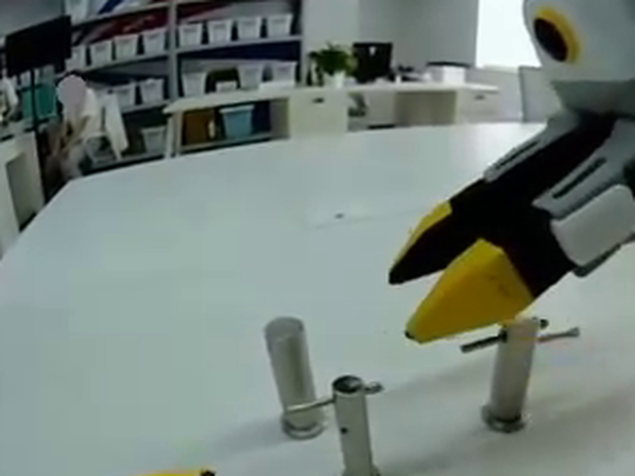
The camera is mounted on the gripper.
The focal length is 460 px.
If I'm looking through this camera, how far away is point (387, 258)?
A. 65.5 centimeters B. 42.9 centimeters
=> B
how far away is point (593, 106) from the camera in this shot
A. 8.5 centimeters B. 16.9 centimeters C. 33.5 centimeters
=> B
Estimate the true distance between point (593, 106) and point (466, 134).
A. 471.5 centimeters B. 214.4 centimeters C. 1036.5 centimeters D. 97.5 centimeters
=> D
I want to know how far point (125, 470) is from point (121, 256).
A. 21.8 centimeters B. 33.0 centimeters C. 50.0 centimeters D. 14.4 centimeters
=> B
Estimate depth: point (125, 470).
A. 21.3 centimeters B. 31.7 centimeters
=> A
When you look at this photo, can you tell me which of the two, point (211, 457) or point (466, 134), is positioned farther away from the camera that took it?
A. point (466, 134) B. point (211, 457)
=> A
